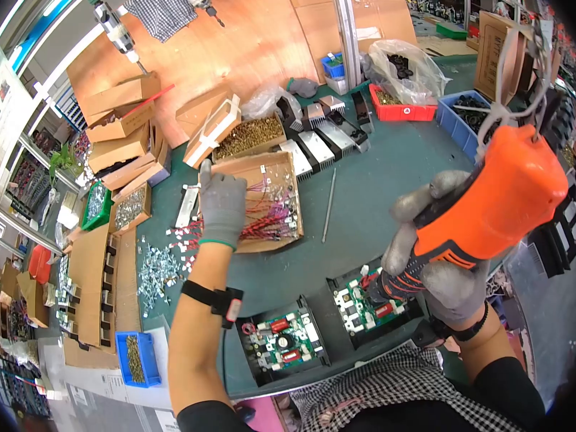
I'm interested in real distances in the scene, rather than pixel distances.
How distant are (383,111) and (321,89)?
29.0 cm

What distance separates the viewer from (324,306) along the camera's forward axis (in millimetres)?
394

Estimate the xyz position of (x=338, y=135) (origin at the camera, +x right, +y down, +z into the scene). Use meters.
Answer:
(0.132, -0.205, 0.536)

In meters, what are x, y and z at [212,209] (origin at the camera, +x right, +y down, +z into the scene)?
(-0.120, -0.010, 0.338)

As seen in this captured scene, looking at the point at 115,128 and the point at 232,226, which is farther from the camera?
the point at 115,128

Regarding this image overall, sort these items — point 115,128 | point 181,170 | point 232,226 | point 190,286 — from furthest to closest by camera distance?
1. point 181,170
2. point 115,128
3. point 232,226
4. point 190,286

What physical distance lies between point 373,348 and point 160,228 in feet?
2.040

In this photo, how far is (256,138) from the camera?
594mm

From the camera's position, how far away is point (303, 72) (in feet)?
2.260

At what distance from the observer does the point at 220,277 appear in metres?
0.300

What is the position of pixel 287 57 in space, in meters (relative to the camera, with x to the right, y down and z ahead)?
(0.006, -0.574, 0.659)

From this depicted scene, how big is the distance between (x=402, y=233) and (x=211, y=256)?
0.251 m

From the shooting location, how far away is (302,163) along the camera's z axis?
51.7 cm

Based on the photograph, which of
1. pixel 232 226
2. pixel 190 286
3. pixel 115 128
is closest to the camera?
pixel 190 286

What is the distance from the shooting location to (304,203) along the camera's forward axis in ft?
1.667

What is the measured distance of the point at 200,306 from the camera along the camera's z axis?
0.838 feet

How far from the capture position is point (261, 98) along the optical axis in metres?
0.576

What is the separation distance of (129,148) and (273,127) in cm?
44.9

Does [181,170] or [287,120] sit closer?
[287,120]

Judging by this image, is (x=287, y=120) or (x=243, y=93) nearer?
(x=287, y=120)

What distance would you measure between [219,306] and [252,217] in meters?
0.236

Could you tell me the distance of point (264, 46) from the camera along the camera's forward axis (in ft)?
2.059

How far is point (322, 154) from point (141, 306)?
624 millimetres
